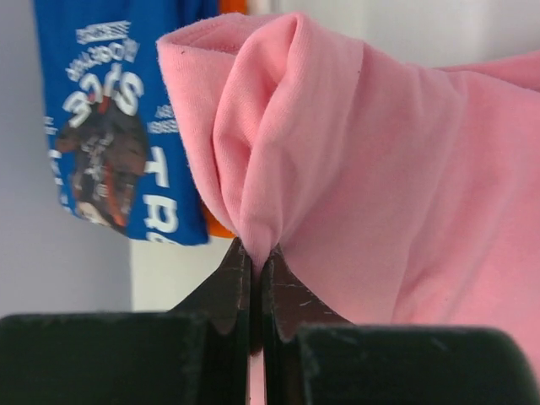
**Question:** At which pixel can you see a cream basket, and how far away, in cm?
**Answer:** not visible

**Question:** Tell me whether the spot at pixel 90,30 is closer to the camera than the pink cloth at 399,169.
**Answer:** no

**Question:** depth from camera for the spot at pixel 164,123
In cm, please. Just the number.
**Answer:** 23.8

